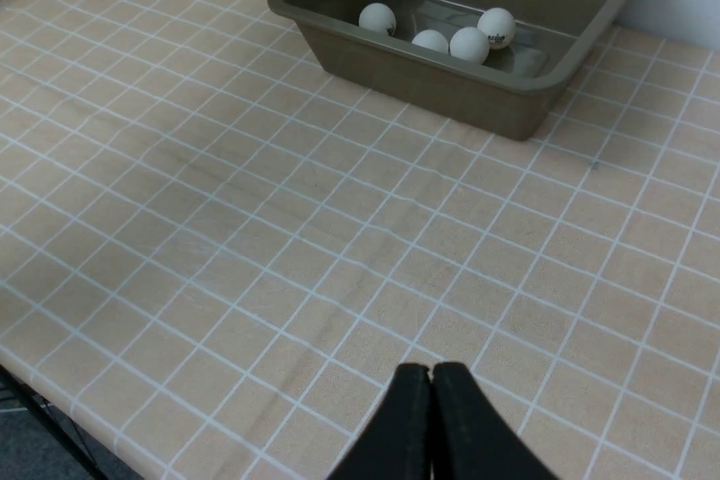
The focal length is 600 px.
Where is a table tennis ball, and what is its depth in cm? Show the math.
Position in the image: (470, 47)
Edge pixels: (452, 38), (488, 49)
Size in pixels = sqrt((488 - 452)^2 + (49 - 38)^2) = 38 px
Physical size ≈ 3.9 cm
Distance from the camera = focal length * physical size / size in pixels = 600 * 3.9 / 38 = 61.6 cm
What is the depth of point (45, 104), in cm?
65.2
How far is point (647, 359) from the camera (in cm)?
42.6
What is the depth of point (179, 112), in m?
0.627
